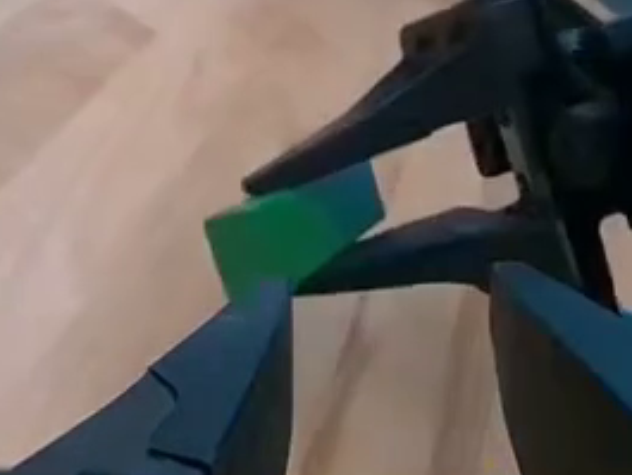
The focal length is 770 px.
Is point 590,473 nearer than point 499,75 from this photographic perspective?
Yes

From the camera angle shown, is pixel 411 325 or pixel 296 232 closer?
pixel 296 232

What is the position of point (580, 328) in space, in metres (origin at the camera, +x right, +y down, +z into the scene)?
(0.028, 0.009, 0.083)

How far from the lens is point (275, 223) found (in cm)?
20.5

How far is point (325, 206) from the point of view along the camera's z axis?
210mm

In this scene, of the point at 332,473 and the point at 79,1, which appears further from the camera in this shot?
the point at 79,1

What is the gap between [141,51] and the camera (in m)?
0.349

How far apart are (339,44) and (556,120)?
0.257 meters

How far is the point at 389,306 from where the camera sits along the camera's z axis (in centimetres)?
34.1

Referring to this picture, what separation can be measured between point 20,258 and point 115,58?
4.67 inches

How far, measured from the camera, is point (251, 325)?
86 mm

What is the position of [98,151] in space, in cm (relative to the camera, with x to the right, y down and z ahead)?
(-8.6, -3.4, 30.2)

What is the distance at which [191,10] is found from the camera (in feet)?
1.273

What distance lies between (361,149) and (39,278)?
12.2 cm

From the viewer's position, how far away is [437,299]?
0.361 metres

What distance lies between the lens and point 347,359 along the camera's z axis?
310 millimetres

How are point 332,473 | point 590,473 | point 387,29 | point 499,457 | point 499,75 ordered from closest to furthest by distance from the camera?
point 590,473
point 499,75
point 332,473
point 499,457
point 387,29

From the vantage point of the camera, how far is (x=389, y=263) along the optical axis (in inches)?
8.33

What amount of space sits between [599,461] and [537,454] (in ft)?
0.051

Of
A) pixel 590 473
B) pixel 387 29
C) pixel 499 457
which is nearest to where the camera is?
pixel 590 473

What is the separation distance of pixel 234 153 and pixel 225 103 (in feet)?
0.102

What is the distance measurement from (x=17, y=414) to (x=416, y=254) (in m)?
0.125

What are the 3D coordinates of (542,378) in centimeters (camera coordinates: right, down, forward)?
(2.4, 1.5, 8.4)
